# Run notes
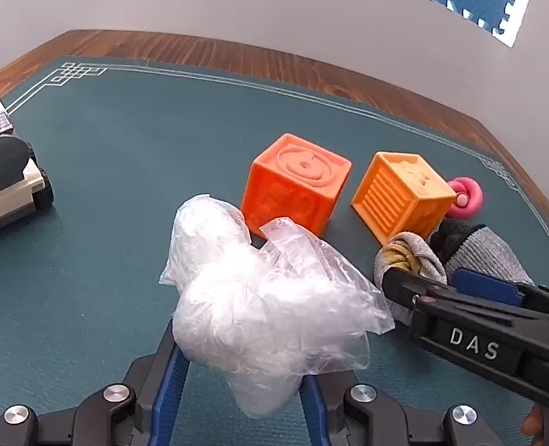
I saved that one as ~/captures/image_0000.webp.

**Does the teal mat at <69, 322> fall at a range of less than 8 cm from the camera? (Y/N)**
N

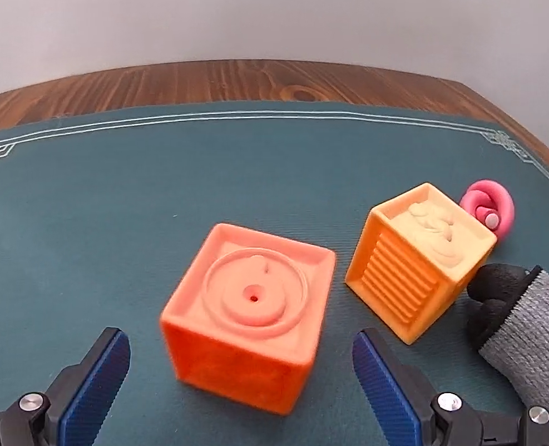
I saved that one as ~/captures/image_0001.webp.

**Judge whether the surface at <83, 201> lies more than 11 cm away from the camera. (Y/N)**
Y

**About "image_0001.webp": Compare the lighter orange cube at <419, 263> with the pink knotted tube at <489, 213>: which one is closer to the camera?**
the lighter orange cube

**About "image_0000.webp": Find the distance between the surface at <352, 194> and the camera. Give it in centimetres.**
30.4 cm

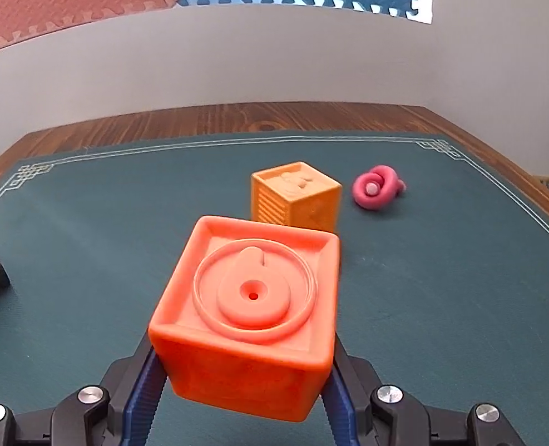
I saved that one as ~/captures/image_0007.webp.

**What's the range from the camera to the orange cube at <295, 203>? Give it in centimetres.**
25.9 cm

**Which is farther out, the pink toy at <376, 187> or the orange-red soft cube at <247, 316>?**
the pink toy

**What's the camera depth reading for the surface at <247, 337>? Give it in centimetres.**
8.8 cm

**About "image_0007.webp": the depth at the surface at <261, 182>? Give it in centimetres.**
28.3 cm

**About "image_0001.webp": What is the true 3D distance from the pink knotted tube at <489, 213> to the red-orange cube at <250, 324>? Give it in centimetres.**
20.2 cm

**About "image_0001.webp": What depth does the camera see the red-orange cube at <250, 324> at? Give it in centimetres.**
11.3 cm

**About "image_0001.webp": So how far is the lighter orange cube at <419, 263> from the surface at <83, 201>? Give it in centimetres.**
23.1 cm

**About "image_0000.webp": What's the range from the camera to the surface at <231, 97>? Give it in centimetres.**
39.9 cm

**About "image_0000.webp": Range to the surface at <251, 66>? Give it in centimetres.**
52.1 cm

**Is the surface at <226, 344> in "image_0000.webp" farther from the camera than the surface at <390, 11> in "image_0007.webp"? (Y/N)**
N

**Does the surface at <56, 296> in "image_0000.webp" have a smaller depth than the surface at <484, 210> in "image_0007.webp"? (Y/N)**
Y

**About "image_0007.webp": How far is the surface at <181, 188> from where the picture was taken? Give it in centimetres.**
38.4 cm

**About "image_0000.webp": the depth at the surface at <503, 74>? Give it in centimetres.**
67.0 cm

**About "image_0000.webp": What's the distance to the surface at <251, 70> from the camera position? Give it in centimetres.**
50.3 cm

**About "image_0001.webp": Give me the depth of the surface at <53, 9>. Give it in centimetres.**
41.0 cm

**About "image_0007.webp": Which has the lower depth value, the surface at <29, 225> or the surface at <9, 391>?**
the surface at <9, 391>

